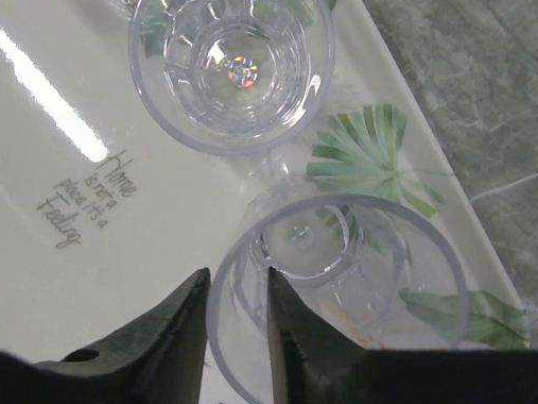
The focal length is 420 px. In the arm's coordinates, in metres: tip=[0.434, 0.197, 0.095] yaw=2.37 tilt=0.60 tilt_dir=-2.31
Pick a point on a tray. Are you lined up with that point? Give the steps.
Tray: pixel (61, 214)
Going straight down, the gripper lands at: (247, 225)
Offset right in the picture ≈ -0.099 m
Offset up in the picture ≈ 0.006 m
Picture right, in the arm's axes = (cos(yaw), sin(yaw)) = (cos(2.37), sin(2.37)) = (-0.717, 0.697)
Picture up, in the arm's axes = (-sin(yaw), cos(yaw)) = (-0.697, -0.717)
Move = offset right × picture right + offset up × picture up = -0.099 × (-0.717, 0.697) + 0.006 × (-0.697, -0.717) = (0.067, -0.073) m
Target = tip + move = (0.434, 0.197) + (0.067, -0.073) = (0.501, 0.124) m
Length of the move = √(0.067² + (-0.073)²) = 0.099 m
Lined up (within 0.02 m)? 0.099 ≥ 0.02, so no
